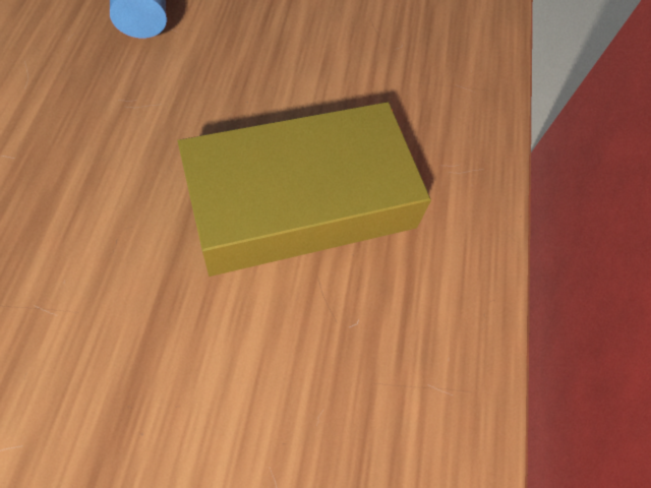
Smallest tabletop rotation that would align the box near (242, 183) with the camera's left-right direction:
17°
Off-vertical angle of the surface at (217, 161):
90°
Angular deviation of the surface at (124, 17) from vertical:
0°
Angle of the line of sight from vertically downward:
27°
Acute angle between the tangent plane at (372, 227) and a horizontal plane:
90°
